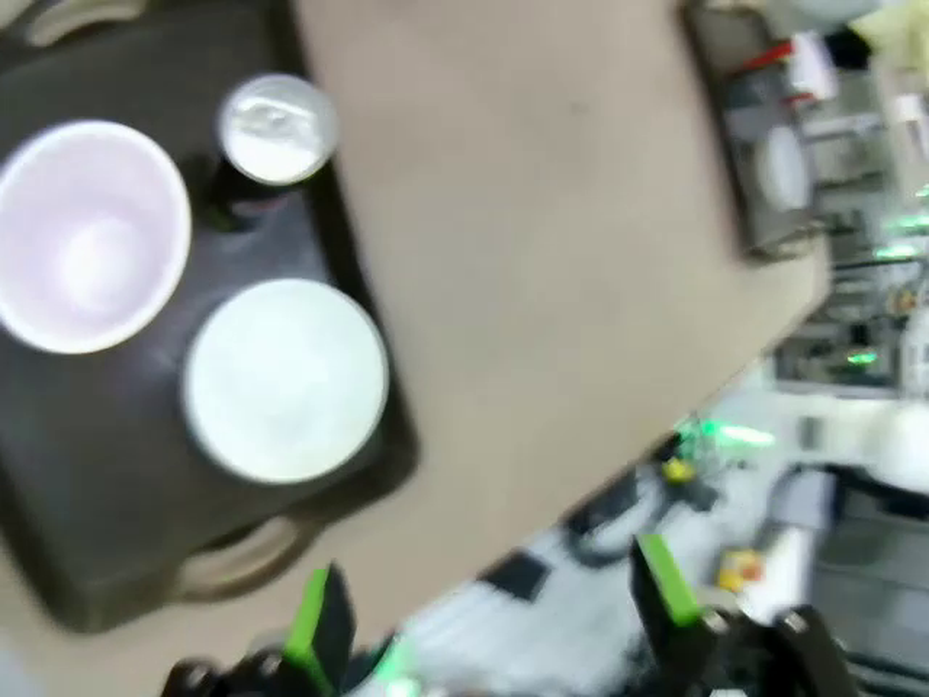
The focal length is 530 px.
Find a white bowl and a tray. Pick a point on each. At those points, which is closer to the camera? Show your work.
White bowl: pixel (285, 371), depth ≈ 31.8 cm
Tray: pixel (124, 523), depth ≈ 28.1 cm
Comparison: 28.1 < 31.8
Closer: tray
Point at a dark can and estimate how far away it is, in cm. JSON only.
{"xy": [276, 122], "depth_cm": 22.5}
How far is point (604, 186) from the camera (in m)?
0.49
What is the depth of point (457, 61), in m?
0.39
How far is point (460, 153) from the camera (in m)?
0.40
